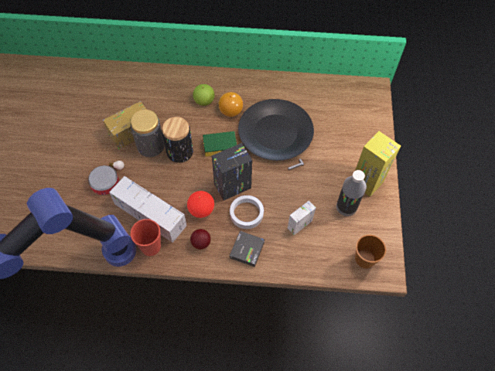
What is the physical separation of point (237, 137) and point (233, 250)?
0.387 m

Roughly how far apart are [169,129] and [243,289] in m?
0.922

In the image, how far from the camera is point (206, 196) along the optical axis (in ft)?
4.809

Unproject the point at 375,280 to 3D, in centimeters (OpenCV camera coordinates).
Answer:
(34.5, 25.6, 141.9)

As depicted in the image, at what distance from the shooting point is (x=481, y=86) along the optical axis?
2730 millimetres

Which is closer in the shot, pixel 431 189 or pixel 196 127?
pixel 196 127

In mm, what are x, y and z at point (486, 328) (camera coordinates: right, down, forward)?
(958, 571, 2107)

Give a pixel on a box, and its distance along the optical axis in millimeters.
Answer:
(148, 208), 1438 millimeters

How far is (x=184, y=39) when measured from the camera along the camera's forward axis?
168.8 cm

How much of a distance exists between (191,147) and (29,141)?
51.3 cm

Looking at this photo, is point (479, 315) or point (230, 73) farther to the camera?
point (479, 315)

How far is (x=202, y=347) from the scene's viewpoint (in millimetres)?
2057

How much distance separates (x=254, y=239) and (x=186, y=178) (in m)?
0.288

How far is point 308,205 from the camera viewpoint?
56.52 inches

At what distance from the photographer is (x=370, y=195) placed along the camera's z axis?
1541 millimetres

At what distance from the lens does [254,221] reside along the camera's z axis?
147.6 cm

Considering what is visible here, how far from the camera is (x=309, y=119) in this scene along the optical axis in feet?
5.442

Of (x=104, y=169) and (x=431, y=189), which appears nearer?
(x=104, y=169)
